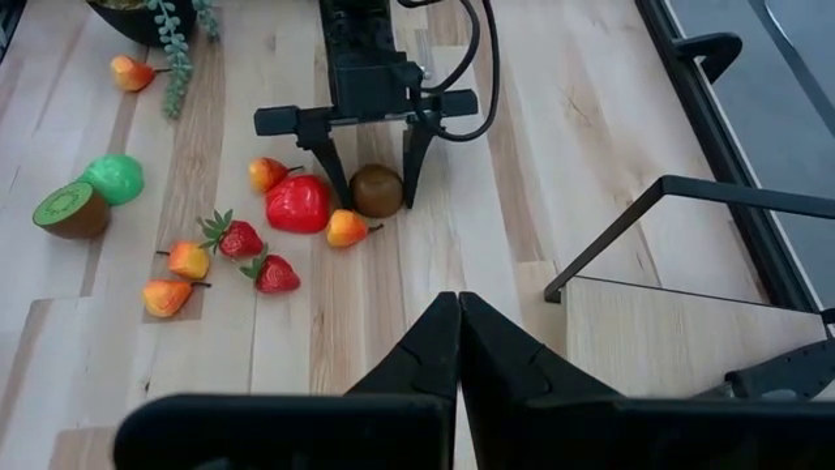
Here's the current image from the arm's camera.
Looking at the picture, would you say the bright green fruit @ [116, 176] is left or right of the small peach-coloured fruit @ [268, 172]?
Answer: left
Taking the orange pear as the fixed target, in which direction, right or left, must the bright green fruit @ [116, 176] travel within the frame?
Answer: right
Would a 2 cm gap between the fingers be wide enough for the brown round fruit @ [376, 189]? (yes/no)
Answer: no
If the robot picked up the large red fruit @ [299, 204], which horizontal direction would it need to carry it to reach the halved kiwi?
Answer: left
In the photo, does the large red fruit @ [299, 204] lie right or left of the leafy plant?
Answer: right
Is the brown round fruit @ [376, 189] on the right-hand or left-hand side of the bright green fruit @ [116, 176] in this picture?
Answer: right
In image coordinates, must the leafy plant move up or down to reach the orange pear?
Answer: down
To reach the small peach-coloured fruit @ [268, 172] in this image, which way should the leafy plant go vertically?
Answer: down
